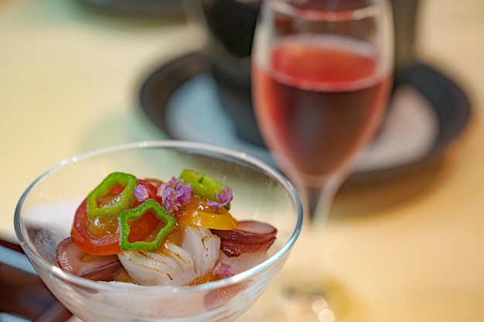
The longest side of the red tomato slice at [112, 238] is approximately 3.4 centimetres.
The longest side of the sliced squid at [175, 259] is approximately 3.3 centimetres.
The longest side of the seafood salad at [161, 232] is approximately 7.7 centimetres.
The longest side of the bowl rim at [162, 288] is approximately 9.8 centimetres.
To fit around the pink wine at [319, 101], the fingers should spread 6.3 centimetres.
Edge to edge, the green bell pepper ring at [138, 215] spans 2.0 centimetres.
